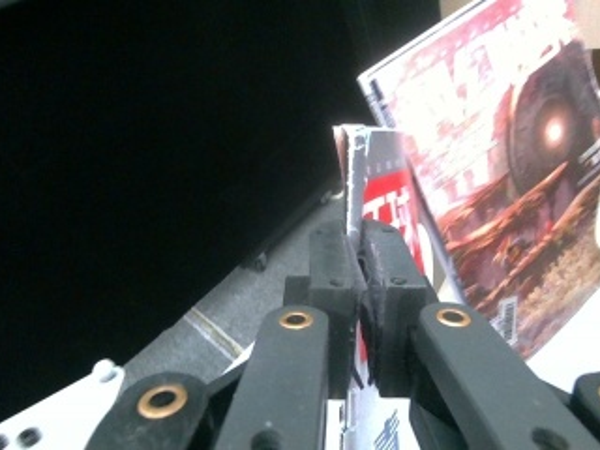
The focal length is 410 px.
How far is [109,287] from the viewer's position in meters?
1.146

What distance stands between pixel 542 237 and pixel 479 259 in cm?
6.5

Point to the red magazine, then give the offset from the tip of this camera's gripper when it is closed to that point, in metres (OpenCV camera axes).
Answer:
(509, 141), offset (0.130, -0.064, 0.160)

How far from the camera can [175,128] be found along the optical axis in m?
1.131

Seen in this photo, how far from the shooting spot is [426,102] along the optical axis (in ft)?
0.792

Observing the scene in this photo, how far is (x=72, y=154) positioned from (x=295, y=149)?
28.08 inches

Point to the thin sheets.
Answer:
(390, 205)

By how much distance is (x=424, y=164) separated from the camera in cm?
24.8

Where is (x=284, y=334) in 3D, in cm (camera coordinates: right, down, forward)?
(-0.3, 1.8, 6.7)

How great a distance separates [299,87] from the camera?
1370 mm

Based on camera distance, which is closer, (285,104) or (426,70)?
(426,70)

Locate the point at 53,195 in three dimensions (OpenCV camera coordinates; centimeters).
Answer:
(-58.4, -6.9, 98.3)

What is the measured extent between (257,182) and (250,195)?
0.051 metres

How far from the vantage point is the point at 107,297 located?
115.0 cm

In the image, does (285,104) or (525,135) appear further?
(285,104)

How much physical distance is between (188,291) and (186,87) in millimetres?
634

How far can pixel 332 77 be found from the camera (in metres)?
1.444

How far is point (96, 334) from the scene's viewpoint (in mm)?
1163

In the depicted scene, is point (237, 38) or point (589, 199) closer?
point (589, 199)
